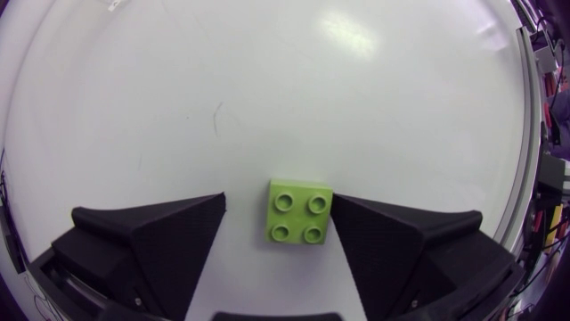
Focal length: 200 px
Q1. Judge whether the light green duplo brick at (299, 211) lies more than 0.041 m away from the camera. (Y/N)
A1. Y

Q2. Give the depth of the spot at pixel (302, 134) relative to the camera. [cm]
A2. 11.4 cm

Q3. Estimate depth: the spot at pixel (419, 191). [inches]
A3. 4.5 in

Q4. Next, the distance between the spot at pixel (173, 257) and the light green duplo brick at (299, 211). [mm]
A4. 61 mm

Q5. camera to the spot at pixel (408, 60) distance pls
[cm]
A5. 11.5 cm

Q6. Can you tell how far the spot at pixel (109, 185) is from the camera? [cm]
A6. 11.4 cm

